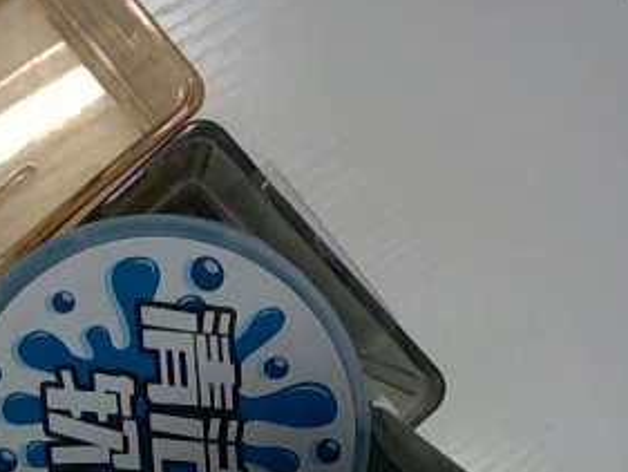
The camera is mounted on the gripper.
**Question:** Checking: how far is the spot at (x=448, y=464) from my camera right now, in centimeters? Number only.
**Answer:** 12

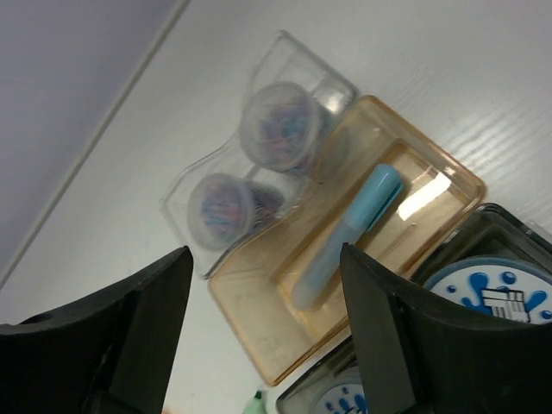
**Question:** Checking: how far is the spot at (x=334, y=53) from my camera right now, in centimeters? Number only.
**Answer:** 27

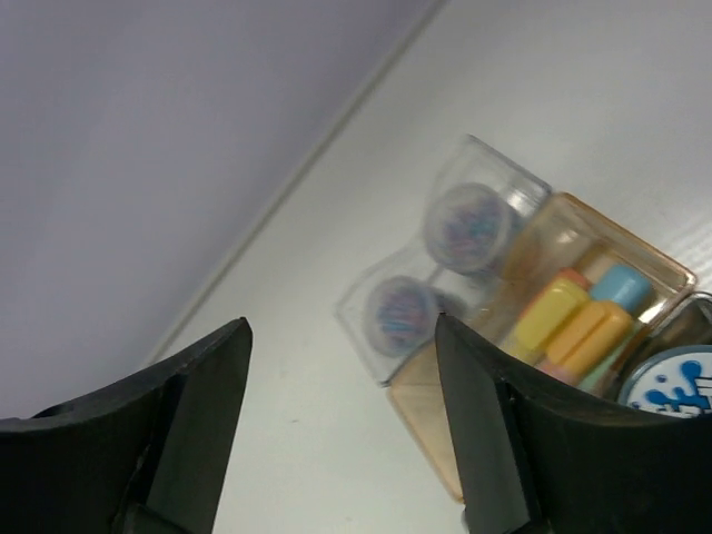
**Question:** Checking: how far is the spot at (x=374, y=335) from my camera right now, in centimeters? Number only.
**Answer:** 32

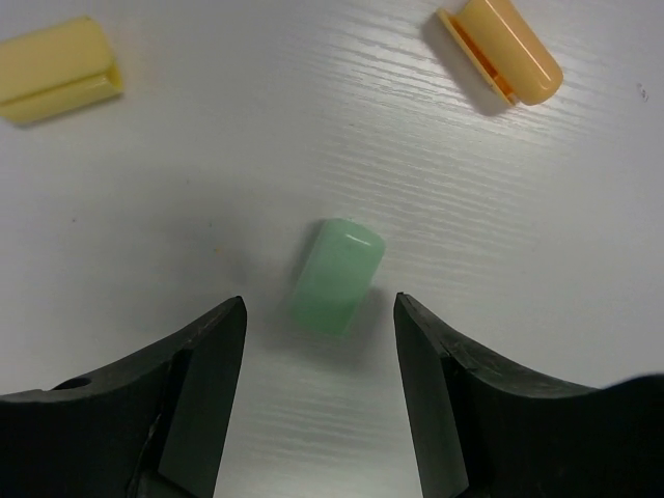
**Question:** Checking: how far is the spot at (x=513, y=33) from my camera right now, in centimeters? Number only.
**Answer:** 12

